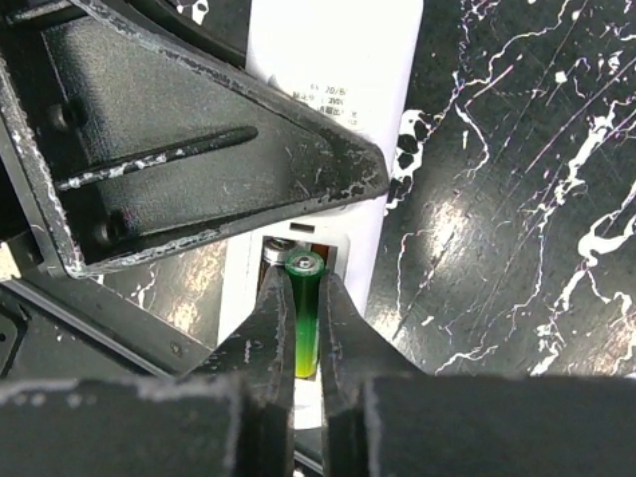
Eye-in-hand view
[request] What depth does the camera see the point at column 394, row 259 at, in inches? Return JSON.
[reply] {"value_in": 13.0}
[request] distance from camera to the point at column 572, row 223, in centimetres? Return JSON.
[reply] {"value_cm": 31.0}
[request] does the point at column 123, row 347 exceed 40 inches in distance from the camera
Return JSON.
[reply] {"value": false}
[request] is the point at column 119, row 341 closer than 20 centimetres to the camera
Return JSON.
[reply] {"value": false}
